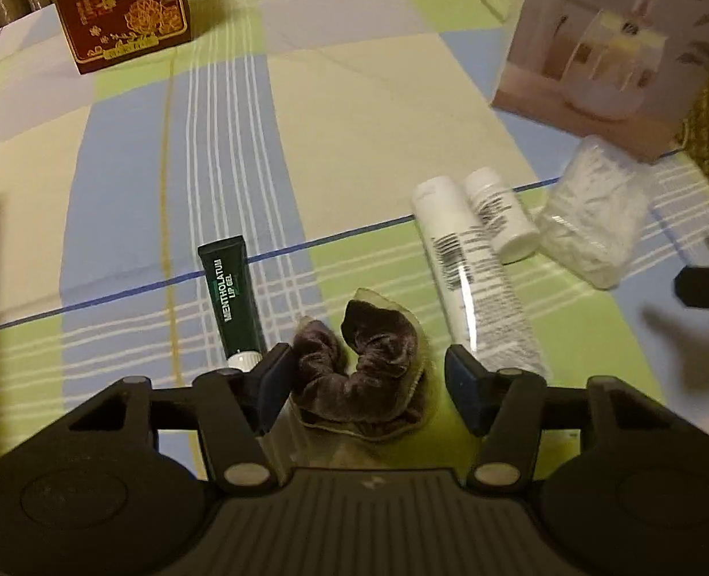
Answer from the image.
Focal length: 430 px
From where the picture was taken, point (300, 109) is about 11 inches away.
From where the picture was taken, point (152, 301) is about 8 inches away.
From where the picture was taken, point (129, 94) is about 11 inches away.
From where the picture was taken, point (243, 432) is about 3 inches away.
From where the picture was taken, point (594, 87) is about 9 inches away.
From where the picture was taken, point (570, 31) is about 8 inches away.
